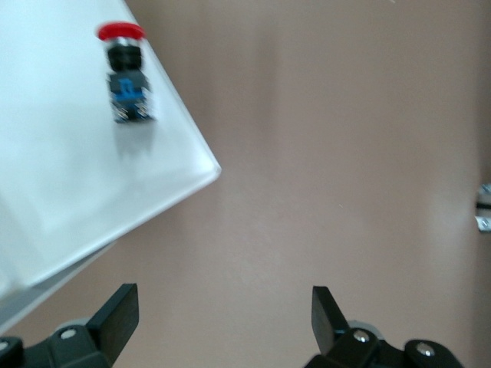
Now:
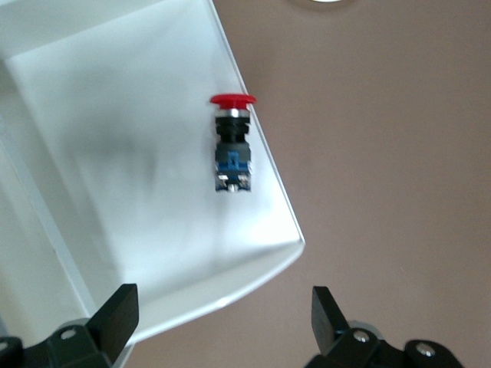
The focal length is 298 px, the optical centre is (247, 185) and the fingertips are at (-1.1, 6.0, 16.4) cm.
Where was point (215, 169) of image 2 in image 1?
[111, 99]
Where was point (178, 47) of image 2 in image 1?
out of view
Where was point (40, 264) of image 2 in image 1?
out of view
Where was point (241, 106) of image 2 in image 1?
[127, 34]
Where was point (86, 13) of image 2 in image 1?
out of view
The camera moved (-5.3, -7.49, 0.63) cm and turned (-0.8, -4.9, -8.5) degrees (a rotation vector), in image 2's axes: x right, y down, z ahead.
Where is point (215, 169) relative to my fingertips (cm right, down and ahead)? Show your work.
Same point in image 1: (111, 99)
Lens distortion: small
Corrected for the turn = (111, 99) rotated by (0.8, 4.9, 8.5) degrees = (154, 81)
Disparity in y = 81 - 169 = -88 px
Pixels from centre = 81 - 185 = -104 px
Depth = (focal length * move down - pixels from centre * move ahead) / disparity = (298 * (-7.49) - (-104) * 0.63) / (-88) = (-2232.02 - (-65.52)) / (-88) = -2166.5 / (-88) = 24.6 cm
Right of the camera = (x - centre x) * depth / focal length = (215 - 247) * 24.6 / 298 = -2.6 cm
Down from the camera = (y - centre y) * depth / focal length = (169 - 185) * 24.6 / 298 = -1.3 cm
From the fingertips = (right, down, depth) - fingertips = (-2.6, -1.3, 24.6) - (-1.1, 6.0, 16.4) = (-1.5, -7.3, 8.2) cm
Between the fingers? no
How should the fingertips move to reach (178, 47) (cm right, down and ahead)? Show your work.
Same point in image 1: out of view, so can't triangulate
Depth ~ 27.0 cm
Right of the camera = (x - centre x) * depth / focal length = (178 - 247) * 27.0 / 298 = -6.3 cm
Down from the camera = (y - centre y) * depth / focal length = (47 - 185) * 27.0 / 298 = -12.5 cm
From the fingertips = (right, down, depth) - fingertips = (-6.3, -12.5, 27.0) - (-1.1, 6.0, 16.4) = (-5.2, -18.5, 10.6) cm
Between the fingers? no
